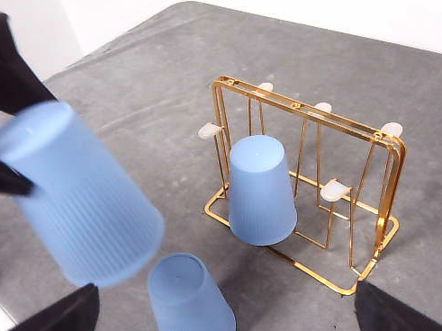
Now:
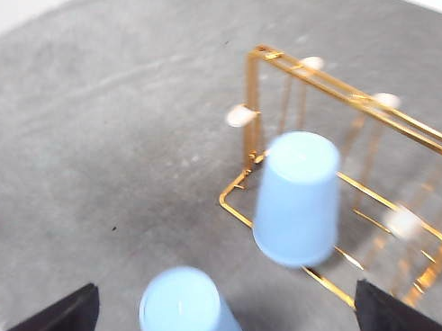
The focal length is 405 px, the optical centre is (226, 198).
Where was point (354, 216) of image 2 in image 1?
[318, 210]
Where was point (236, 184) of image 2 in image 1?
[218, 196]
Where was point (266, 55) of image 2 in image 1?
[227, 83]
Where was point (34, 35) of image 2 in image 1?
hidden
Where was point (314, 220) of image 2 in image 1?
[272, 204]
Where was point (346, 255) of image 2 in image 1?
[312, 241]
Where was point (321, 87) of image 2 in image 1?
[267, 101]
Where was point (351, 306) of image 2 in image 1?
[317, 278]
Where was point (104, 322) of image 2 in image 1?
[111, 314]
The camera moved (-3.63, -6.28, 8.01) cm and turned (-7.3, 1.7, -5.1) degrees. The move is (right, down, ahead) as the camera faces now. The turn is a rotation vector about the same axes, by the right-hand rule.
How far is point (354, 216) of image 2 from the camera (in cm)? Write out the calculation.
Same point in image 1: (318, 210)
Lens distortion: small
Without the rotation = (318, 210) rotated by (7.3, -1.7, 5.1) degrees = (307, 166)
Parallax in y = 166 - 216 = -50 px
Pixels from centre = 166 - 198 = -32 px
Depth = (focal length * move down - pixels from centre * move ahead) / parallax = (405 * (-6.28) - (-32) * 8.01) / (-50) = (-2543.4 - (-256.32)) / (-50) = -2287.08 / (-50) = 45.7 cm
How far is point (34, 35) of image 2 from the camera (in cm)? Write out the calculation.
Same point in image 1: hidden, so can't triangulate
Depth by eye ~ 70.8 cm
